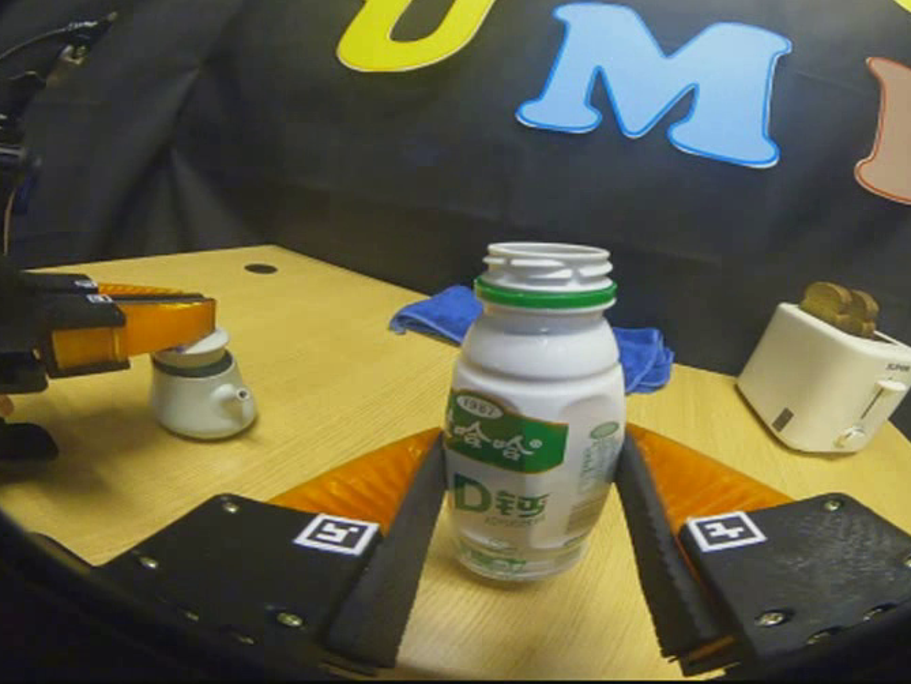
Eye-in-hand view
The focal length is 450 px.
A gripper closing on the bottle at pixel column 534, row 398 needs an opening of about 51 mm.
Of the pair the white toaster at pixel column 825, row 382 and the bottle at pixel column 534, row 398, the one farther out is the white toaster.
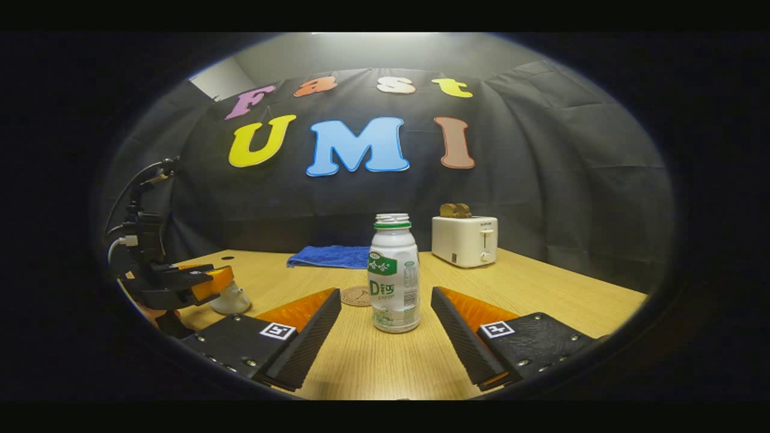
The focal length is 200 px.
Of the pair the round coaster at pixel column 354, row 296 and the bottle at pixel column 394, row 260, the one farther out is the round coaster.
